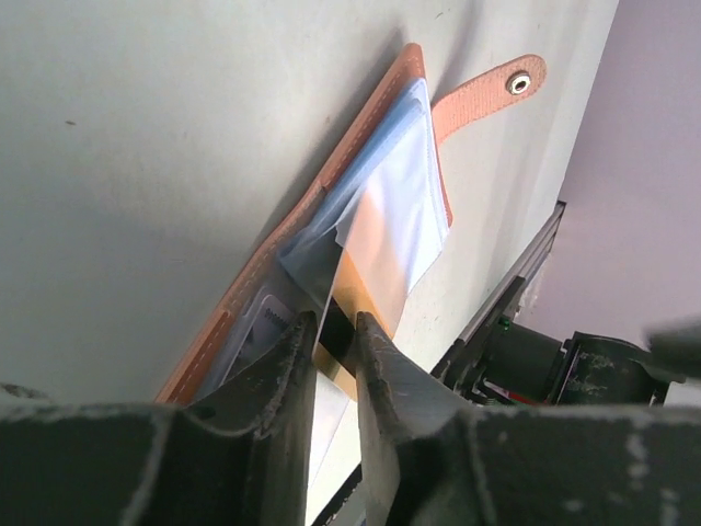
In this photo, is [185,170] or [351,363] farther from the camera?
[351,363]

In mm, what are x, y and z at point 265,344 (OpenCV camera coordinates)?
(-24, 23, 134)

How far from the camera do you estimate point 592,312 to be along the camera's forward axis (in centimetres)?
70.7

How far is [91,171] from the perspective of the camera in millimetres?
79

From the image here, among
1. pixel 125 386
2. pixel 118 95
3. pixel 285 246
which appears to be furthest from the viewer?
pixel 285 246

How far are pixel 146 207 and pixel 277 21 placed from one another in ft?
0.167

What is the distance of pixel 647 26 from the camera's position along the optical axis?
53.6 cm

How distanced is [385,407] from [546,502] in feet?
0.155

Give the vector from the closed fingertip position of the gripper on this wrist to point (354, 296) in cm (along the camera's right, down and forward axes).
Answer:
(0.7, -0.8, 0.4)

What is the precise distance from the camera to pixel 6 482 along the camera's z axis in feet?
0.098

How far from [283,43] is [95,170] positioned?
0.053m

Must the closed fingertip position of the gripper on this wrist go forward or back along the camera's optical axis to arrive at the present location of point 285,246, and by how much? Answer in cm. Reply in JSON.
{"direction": "back", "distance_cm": 1.9}

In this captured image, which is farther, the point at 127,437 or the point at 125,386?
the point at 125,386

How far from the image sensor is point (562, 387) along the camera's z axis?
0.399 metres

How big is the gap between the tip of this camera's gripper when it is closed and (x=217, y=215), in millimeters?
57

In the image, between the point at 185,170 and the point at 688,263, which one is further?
the point at 688,263

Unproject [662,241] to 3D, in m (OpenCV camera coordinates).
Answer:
(0.405, -0.028, 0.618)

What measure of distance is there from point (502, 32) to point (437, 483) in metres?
0.236

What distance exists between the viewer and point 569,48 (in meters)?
0.369

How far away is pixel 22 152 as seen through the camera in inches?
2.73

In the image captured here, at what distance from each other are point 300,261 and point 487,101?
0.372ft

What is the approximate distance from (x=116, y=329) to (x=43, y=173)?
0.035 m

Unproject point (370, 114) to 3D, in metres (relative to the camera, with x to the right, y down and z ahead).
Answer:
(0.006, -0.045, 0.142)

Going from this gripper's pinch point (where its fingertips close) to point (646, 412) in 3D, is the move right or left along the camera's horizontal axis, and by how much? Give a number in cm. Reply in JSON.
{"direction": "right", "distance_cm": 2.7}

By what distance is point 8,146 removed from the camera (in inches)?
2.66

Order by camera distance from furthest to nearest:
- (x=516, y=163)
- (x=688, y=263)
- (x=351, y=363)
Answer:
1. (x=688, y=263)
2. (x=516, y=163)
3. (x=351, y=363)

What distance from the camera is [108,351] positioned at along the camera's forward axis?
0.095m
